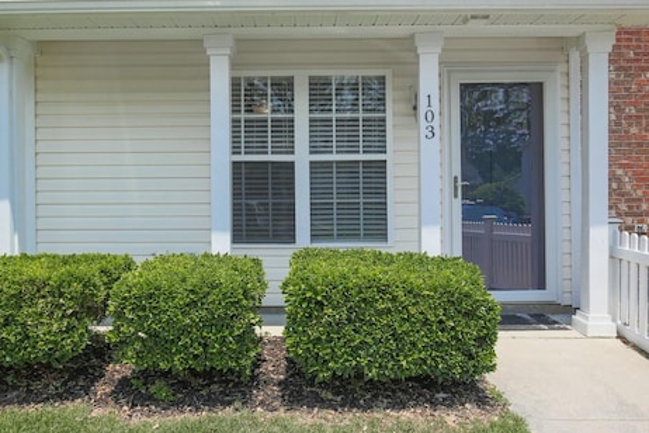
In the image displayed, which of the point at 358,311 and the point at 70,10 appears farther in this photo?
the point at 70,10

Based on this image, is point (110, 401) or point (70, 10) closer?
point (110, 401)

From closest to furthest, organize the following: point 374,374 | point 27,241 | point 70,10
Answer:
point 374,374
point 70,10
point 27,241

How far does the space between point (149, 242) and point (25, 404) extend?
2375mm

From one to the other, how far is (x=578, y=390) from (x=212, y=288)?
8.44ft

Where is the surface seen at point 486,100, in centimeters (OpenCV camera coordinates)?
(169, -122, 603)

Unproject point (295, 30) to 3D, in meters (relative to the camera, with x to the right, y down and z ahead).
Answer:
(-0.26, -1.66, 4.99)

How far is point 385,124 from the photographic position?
5.85 metres

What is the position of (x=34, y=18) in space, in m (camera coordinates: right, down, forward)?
(-2.46, -1.68, 4.63)

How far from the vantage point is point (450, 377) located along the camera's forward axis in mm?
3677

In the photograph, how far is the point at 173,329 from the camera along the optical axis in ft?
11.4

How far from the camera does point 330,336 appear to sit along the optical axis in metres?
3.56

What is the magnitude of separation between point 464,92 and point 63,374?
15.0 feet

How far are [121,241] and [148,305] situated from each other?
252 cm

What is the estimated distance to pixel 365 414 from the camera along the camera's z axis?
3.55 metres

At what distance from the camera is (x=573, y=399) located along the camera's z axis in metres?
3.90

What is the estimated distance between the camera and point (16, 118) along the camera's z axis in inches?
204

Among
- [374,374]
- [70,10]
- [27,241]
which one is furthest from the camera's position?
[27,241]

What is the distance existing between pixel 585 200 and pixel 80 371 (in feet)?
14.3

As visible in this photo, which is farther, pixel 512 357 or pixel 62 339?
pixel 512 357

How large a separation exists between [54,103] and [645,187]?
20.2ft

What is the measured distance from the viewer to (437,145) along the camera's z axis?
5.02m

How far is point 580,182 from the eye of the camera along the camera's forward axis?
18.2 ft
